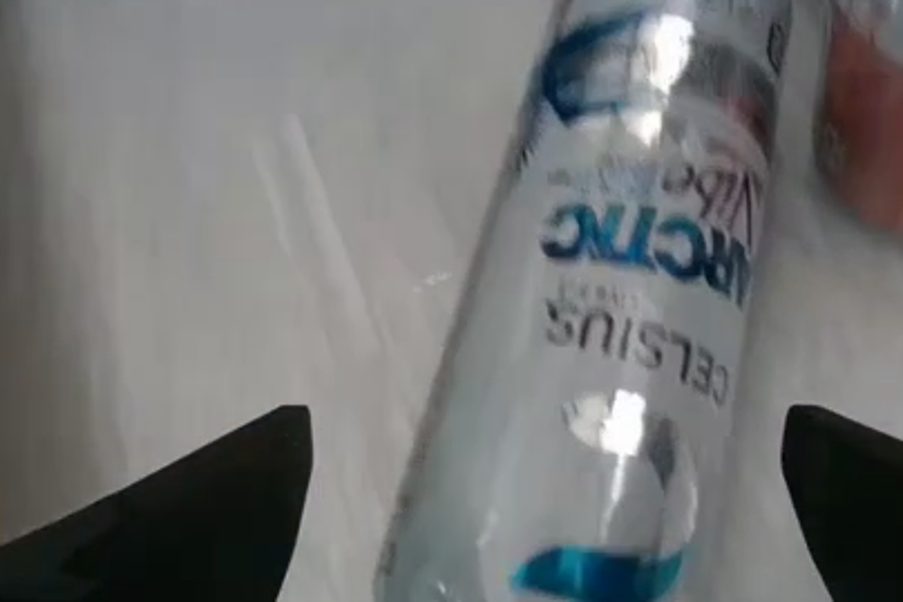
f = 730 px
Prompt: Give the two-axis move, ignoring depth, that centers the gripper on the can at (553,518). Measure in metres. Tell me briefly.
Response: Just 0.002 meters to the right and 0.012 meters down.

